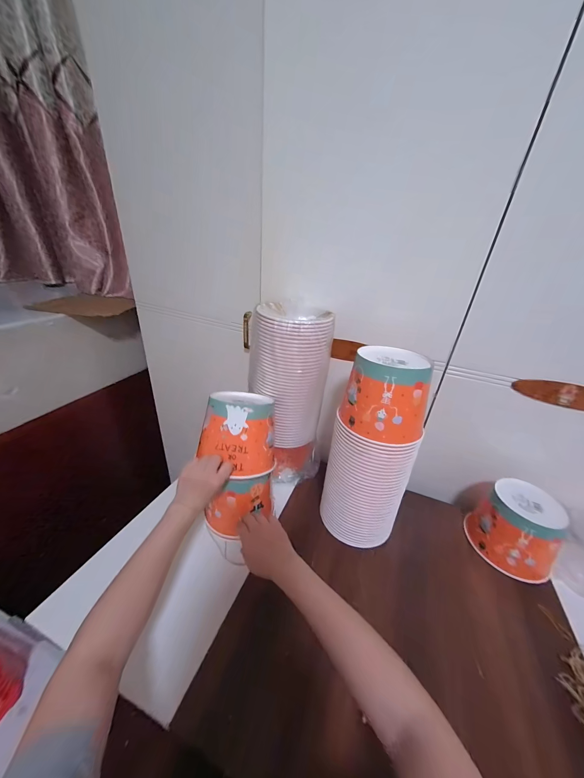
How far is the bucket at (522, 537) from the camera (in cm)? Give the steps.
Edges: (463, 525), (569, 525)
Physical size ≈ 22.1 cm
Apparent size = 569 − 463 = 106 px
Focal length ≈ 280 px
Depth = focal length × physical size / apparent size = 280 × 22.1 / 106 = 58.4 cm
